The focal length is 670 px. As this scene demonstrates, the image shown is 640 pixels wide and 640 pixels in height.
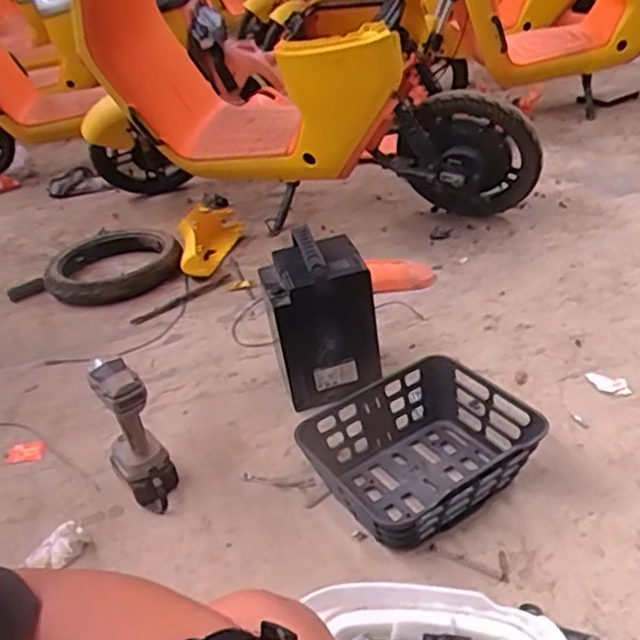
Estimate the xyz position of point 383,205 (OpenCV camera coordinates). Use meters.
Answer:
(0.198, -0.357, 2.098)

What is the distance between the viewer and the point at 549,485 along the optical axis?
1.08 metres

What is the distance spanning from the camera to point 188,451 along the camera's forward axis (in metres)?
1.24

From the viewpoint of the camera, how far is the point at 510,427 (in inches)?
44.24

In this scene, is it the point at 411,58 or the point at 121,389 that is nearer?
the point at 121,389

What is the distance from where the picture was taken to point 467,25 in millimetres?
2620

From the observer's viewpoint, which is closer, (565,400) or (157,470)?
(157,470)

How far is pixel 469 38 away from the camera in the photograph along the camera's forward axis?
2665 millimetres

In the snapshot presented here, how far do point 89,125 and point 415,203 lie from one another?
102.6cm

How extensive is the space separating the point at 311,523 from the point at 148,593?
724mm

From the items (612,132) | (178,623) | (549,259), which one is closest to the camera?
(178,623)

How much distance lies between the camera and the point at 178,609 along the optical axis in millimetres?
349

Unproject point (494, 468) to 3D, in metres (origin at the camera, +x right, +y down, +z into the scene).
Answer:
(0.254, 0.216, 0.976)

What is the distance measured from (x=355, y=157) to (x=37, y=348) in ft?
3.18

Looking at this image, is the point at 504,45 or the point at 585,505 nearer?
the point at 585,505

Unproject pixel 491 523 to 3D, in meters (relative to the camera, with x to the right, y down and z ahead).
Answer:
(0.263, 0.312, 1.030)

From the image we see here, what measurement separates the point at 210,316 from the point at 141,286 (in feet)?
0.74

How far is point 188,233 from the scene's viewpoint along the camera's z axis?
172.9 centimetres

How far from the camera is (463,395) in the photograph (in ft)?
3.92

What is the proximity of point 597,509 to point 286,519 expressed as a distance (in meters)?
0.48

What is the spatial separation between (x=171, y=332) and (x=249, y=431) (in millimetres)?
405

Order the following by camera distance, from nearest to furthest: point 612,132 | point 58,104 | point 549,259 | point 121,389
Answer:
point 121,389, point 549,259, point 58,104, point 612,132

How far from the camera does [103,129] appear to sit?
6.577 feet
